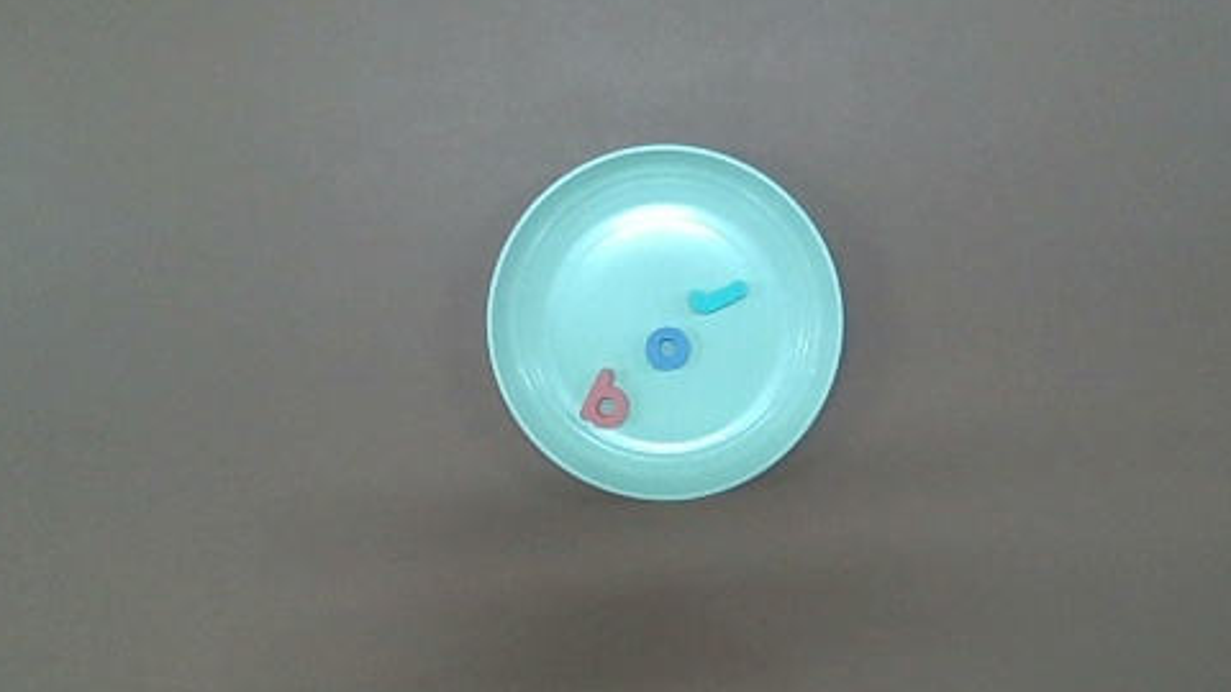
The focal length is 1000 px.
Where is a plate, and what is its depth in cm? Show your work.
Pixel: (662, 290)
Endpoints: (488, 322), (842, 322)
Size in pixels = 842 - 488 = 354 px
Physical size ≈ 19.6 cm
Distance from the camera = focal length · physical size / size in pixels = 1000 · 19.6 / 354 = 55.4 cm
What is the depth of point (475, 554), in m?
0.597
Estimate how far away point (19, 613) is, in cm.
60.4
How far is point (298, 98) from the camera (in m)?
0.561
